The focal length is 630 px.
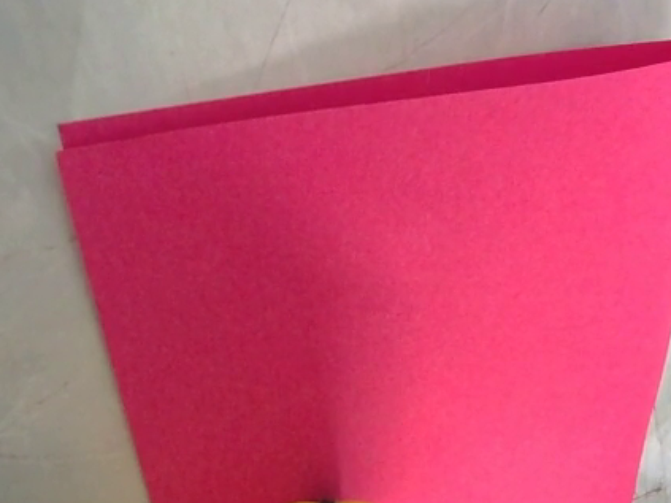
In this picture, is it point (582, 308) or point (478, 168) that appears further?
point (582, 308)

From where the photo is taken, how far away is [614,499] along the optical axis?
0.125 meters

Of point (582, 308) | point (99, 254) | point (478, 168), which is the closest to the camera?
point (99, 254)

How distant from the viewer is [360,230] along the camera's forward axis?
74mm

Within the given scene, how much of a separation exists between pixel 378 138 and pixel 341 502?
0.163ft

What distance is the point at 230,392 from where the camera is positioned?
72 mm

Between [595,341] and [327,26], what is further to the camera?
[595,341]

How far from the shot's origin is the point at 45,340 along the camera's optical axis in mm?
60

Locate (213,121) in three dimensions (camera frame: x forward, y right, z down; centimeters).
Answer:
(6.2, -1.2, -1.3)

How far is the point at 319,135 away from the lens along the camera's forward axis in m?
0.068

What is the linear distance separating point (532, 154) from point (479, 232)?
12mm

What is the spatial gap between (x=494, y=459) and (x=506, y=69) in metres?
0.061

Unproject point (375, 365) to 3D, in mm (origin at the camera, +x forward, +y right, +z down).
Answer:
(82, 5, 15)

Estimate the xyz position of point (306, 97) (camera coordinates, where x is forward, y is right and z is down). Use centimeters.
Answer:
(6.7, -0.3, -1.6)

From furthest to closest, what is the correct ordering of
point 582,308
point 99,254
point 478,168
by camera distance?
point 582,308 → point 478,168 → point 99,254

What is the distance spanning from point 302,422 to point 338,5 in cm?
4.9

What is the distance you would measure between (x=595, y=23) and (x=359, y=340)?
0.174 feet

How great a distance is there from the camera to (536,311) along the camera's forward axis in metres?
0.095

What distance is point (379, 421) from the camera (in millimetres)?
85

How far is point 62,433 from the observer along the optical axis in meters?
0.063

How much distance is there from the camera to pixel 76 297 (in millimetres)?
60

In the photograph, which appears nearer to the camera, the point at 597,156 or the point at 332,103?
the point at 332,103

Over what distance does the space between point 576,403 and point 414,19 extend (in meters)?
0.072
